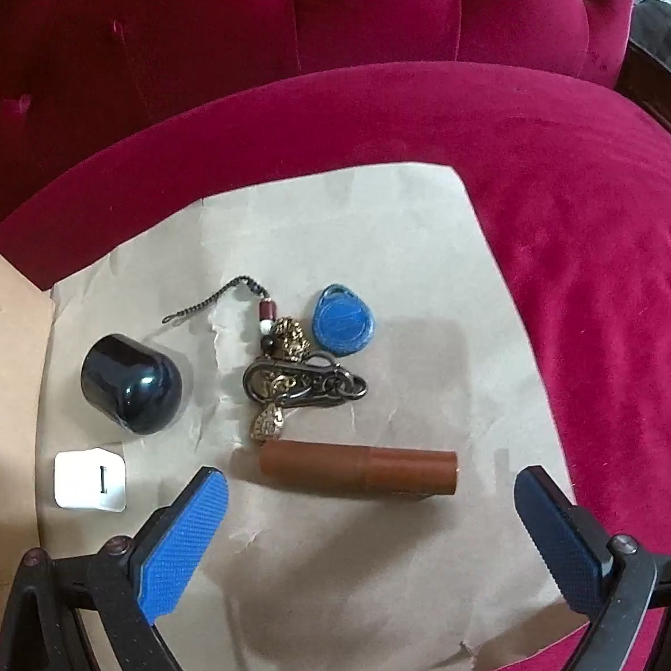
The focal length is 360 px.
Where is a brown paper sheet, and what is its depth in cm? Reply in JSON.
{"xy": [315, 601], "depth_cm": 11.1}
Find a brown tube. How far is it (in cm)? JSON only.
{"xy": [334, 468], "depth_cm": 12.1}
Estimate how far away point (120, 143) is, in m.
0.245
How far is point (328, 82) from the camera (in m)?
0.242
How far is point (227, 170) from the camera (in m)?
0.196
